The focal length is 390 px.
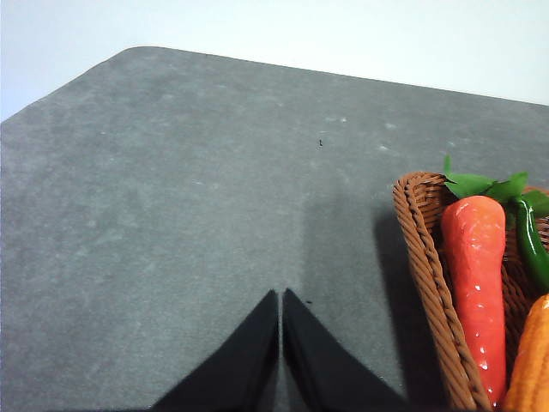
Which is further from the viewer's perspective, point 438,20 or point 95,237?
point 438,20

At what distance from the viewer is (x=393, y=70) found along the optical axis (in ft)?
2.318

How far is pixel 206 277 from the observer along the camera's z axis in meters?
0.281

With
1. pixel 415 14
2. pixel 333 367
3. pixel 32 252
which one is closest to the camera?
pixel 333 367

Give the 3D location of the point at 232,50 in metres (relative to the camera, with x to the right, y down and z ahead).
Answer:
(-0.097, -0.282, 0.711)

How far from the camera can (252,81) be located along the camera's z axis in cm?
63.0

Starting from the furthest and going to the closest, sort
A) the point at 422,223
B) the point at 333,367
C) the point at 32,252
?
1. the point at 32,252
2. the point at 422,223
3. the point at 333,367

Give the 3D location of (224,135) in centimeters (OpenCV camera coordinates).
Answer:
(-7.3, -8.4, 46.6)

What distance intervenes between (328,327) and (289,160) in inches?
8.72

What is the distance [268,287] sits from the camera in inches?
11.06

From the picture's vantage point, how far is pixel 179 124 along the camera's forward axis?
0.473m

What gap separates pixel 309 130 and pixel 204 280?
11.22 inches

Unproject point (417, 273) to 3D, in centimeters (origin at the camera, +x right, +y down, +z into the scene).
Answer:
(7.5, 3.9, 22.2)

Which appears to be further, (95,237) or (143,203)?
(143,203)

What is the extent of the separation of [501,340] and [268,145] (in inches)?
12.30

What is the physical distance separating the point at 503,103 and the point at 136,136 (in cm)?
61.4

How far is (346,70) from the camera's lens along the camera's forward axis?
2.342ft

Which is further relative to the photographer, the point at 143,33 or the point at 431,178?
the point at 143,33

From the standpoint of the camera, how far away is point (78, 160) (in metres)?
0.381

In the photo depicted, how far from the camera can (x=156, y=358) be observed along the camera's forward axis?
227mm

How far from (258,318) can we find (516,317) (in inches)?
9.32

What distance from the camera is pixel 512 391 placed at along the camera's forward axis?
0.649 ft

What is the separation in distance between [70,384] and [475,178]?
0.303m
